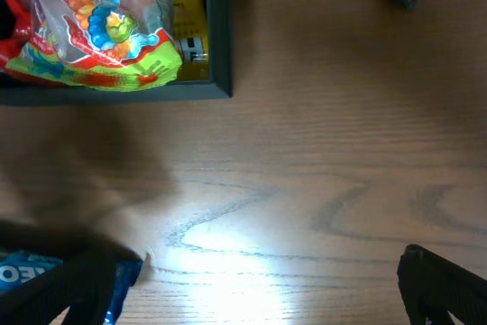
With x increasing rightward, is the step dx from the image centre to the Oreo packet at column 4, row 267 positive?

no

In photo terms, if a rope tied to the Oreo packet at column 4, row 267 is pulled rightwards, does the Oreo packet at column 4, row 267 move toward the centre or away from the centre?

toward the centre

